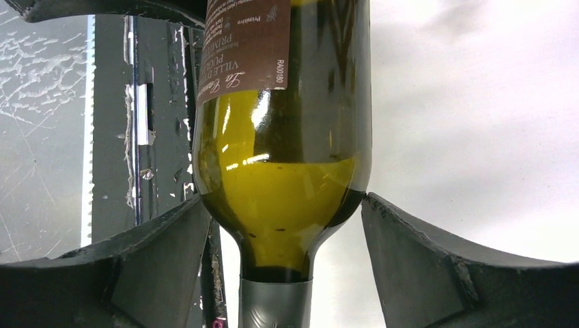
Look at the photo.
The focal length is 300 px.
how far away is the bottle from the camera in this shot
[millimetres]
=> 94 mm.
